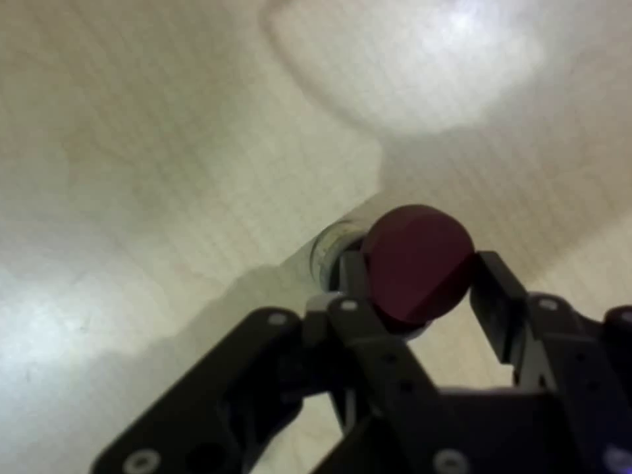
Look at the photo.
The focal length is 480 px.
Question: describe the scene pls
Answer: A black gripper reaches in from the bottom of the frame, with its fingers around a round, dark red cap-like object. Something clear and rounded shows just to the left of it. The pale, wood-grain surface behind is otherwise bare, with some shadows and bright glare patches.

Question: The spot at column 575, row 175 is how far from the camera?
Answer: Around 283 mm.

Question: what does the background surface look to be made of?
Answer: Light wood or wood-look laminate

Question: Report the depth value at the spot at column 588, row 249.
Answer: Around 290 mm.

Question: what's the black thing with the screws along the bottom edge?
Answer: Likely the robot's gripper

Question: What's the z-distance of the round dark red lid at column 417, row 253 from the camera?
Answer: Around 165 mm.

